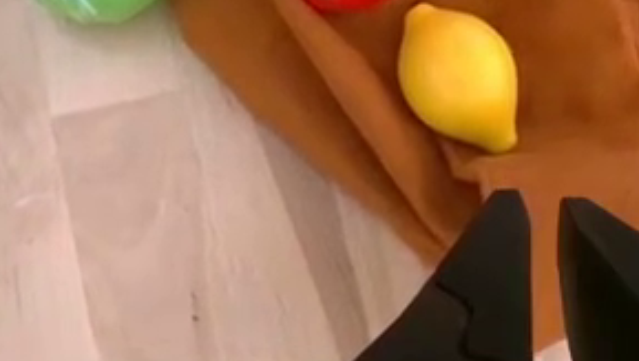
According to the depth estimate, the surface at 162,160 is 287mm from the camera.
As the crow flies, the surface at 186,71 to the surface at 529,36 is 135mm.
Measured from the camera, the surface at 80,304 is 282mm away.
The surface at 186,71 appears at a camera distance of 290mm.
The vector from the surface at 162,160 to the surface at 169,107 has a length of 20mm.
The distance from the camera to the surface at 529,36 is 274mm.
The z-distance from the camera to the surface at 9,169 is 285mm.
